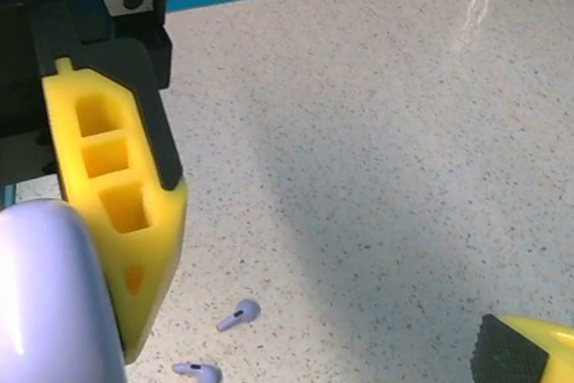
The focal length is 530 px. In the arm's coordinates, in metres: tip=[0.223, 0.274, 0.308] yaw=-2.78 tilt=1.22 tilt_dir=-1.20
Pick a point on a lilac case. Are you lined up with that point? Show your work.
Lilac case: pixel (49, 352)
Where the gripper would land if lowered vertically: below the picture
Offset right in the picture ≈ -0.026 m
Offset up in the picture ≈ -0.006 m (as if seen from straight overhead; perspective puts the point's pixel above the landing spot)
Picture right, in the arm's axes = (cos(yaw), sin(yaw)) = (cos(-2.78), sin(-2.78)) = (-0.935, -0.354)
Picture up, in the arm's axes = (-sin(yaw), cos(yaw)) = (0.354, -0.935)
Move = offset right × picture right + offset up × picture up = -0.026 × (-0.935, -0.354) + (-0.006) × (0.354, -0.935) = (0.022, 0.015) m
Target = tip + move = (0.223, 0.274) + (0.022, 0.015) = (0.245, 0.289) m
Distance to move = √(0.022² + 0.015²) = 0.027 m
Lined up (within 0.02 m)? 0.027 ≥ 0.02, so no
